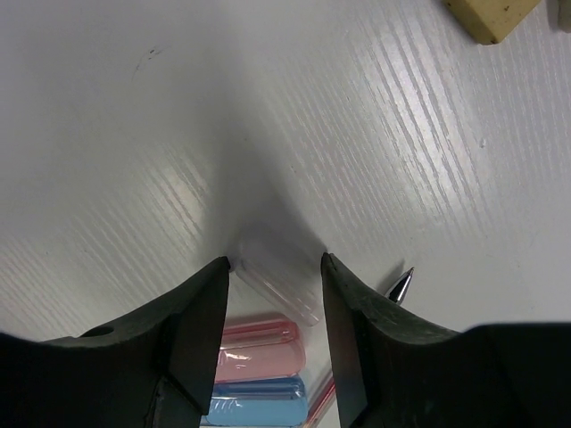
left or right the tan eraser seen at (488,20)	right
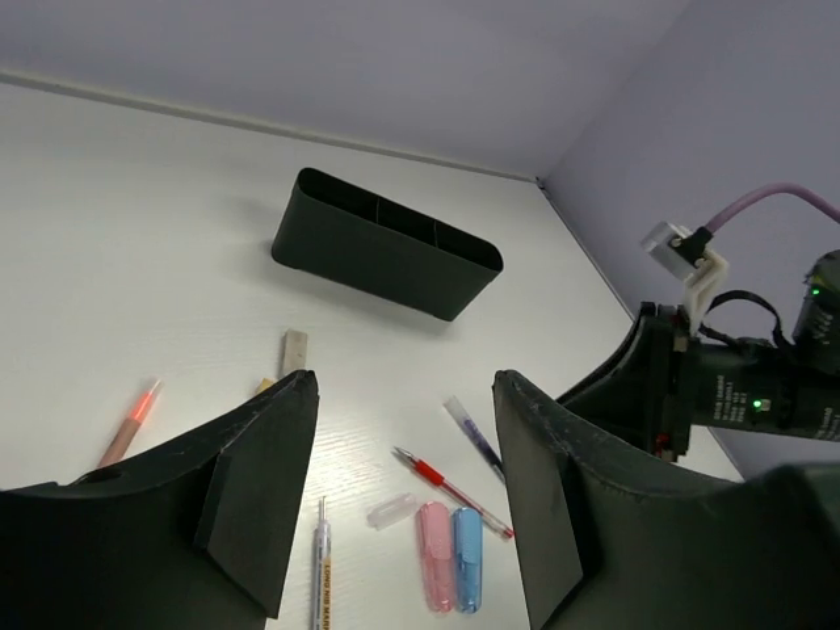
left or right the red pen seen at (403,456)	left
